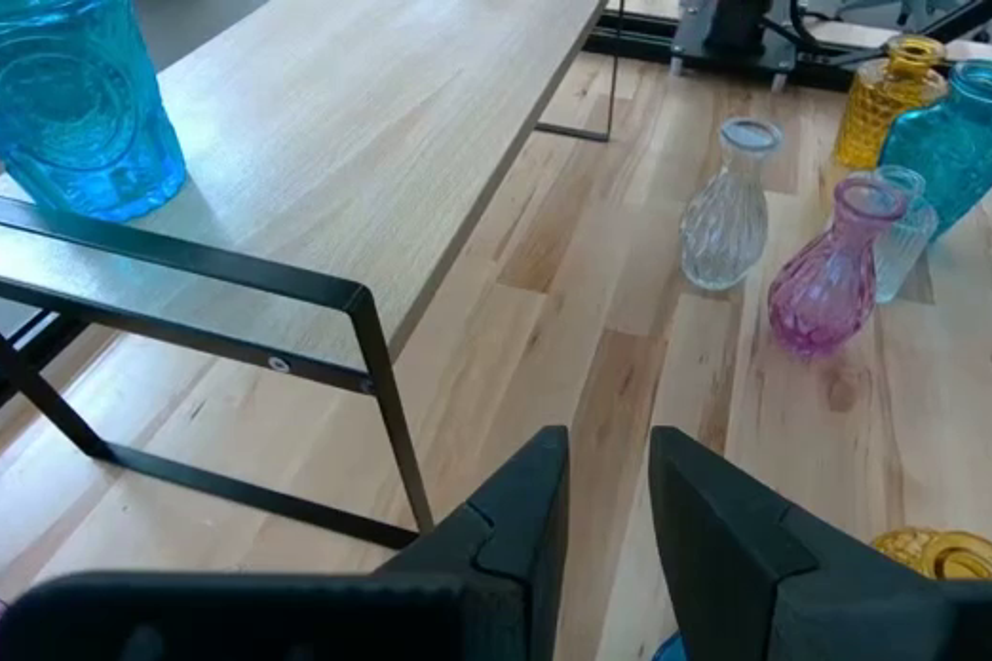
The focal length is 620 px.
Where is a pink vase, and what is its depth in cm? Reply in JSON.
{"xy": [820, 293], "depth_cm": 36.4}
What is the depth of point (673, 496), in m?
0.087
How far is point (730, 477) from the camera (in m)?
0.082
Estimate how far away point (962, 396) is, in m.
0.383
